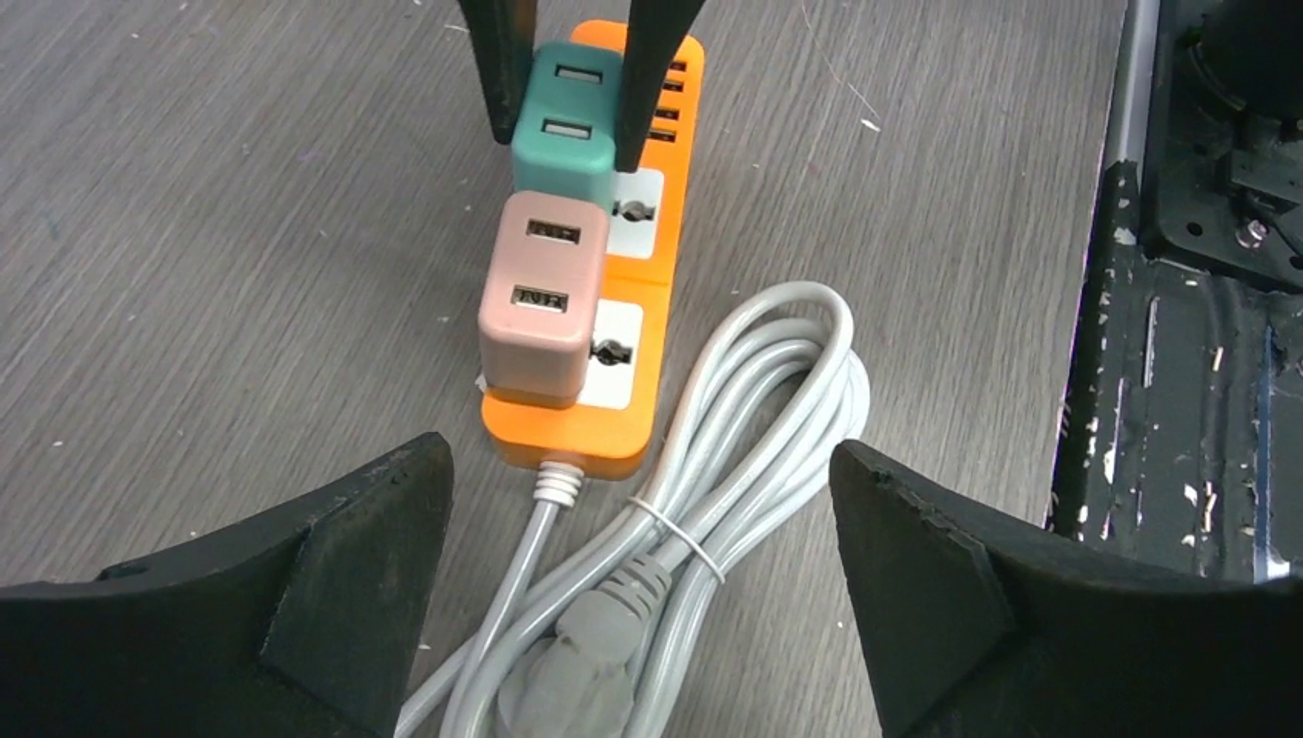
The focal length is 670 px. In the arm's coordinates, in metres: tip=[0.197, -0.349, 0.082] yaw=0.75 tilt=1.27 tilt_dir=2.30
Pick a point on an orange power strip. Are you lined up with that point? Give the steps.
Orange power strip: pixel (595, 437)
Going straight down, the gripper lands at: (633, 499)
Gap right in the picture: about -0.011 m
Gap up in the picture: about 0.013 m
Picture right, in the arm's axes = (cos(yaw), sin(yaw)) = (cos(0.75), sin(0.75)) = (0.732, 0.682)
Picture up, in the arm's axes = (-sin(yaw), cos(yaw)) = (-0.682, 0.732)
Move = gap right * picture right + gap up * picture up = -0.011 * (0.732, 0.682) + 0.013 * (-0.682, 0.732) = (-0.017, 0.002) m
New position = tip + move = (0.197, -0.349) + (-0.017, 0.002) = (0.180, -0.347) m
Distance to move = sqrt((-0.017)^2 + 0.002^2) = 0.017 m
Lined up (within 0.02 m)? 0.017 < 0.02, so yes
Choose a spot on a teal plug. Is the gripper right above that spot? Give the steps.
Teal plug: pixel (563, 142)
Going straight down, the gripper lands at: (633, 499)
Gap right in the picture: about -0.020 m
Gap up in the picture: about 0.075 m
Picture right, in the arm's axes = (cos(yaw), sin(yaw)) = (cos(0.75), sin(0.75)) = (0.732, 0.682)
Picture up, in the arm's axes = (-sin(yaw), cos(yaw)) = (-0.682, 0.732)
Move = gap right * picture right + gap up * picture up = -0.020 * (0.732, 0.682) + 0.075 * (-0.682, 0.732) = (-0.066, 0.041) m
New position = tip + move = (0.197, -0.349) + (-0.066, 0.041) = (0.131, -0.308) m
Distance to move = sqrt((-0.066)^2 + 0.041^2) = 0.078 m
Lined up (within 0.02 m)? 0.078 >= 0.02, so no
